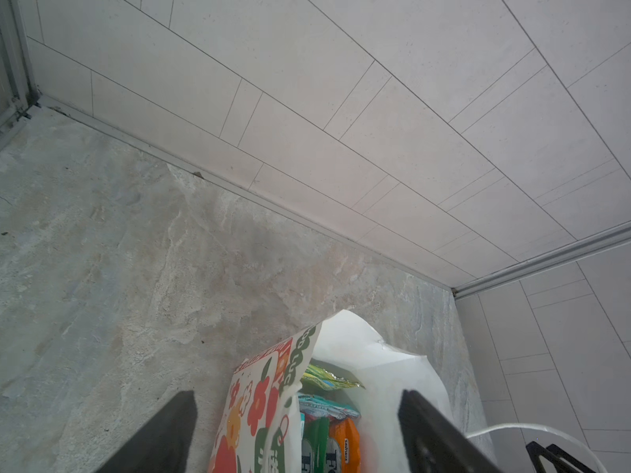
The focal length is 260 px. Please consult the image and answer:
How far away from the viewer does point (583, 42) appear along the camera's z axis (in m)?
0.418

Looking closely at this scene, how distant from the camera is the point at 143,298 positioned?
373 mm

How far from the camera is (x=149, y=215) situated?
43.6 centimetres

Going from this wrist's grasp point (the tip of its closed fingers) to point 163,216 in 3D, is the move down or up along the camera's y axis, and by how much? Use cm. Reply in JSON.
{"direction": "up", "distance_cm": 8.7}

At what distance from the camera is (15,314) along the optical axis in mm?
287

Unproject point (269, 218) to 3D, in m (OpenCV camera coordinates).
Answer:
(-0.105, -0.034, 0.587)

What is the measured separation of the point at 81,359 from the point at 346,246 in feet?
1.812

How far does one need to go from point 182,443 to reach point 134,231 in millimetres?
424

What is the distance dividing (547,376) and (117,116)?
114.6 cm

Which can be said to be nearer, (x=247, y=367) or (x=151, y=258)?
(x=247, y=367)

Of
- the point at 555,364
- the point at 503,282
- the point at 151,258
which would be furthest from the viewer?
the point at 503,282

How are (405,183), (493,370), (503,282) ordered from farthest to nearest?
(503,282) > (493,370) > (405,183)

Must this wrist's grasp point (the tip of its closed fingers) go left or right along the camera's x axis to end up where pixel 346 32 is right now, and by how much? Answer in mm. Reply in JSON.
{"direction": "right", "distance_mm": 49}

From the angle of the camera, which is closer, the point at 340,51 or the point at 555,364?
the point at 340,51

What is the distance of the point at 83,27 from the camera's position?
0.379m

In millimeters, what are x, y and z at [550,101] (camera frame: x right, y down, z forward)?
(385, -207, 480)

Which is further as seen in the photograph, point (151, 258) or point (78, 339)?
point (151, 258)

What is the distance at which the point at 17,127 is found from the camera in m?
0.383

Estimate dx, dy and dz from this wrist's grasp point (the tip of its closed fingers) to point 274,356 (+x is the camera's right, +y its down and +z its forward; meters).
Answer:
(-0.036, 0.062, 0.178)

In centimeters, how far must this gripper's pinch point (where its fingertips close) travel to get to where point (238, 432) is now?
21.8

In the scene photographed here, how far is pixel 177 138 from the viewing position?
516mm

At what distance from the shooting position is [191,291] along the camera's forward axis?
1.368ft

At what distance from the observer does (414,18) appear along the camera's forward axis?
0.390 metres

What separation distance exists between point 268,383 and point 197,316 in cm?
21.6

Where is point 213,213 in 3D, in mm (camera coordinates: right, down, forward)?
(-202, -41, 511)

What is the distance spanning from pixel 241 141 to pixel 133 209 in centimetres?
22.8

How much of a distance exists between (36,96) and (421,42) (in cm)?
60.6
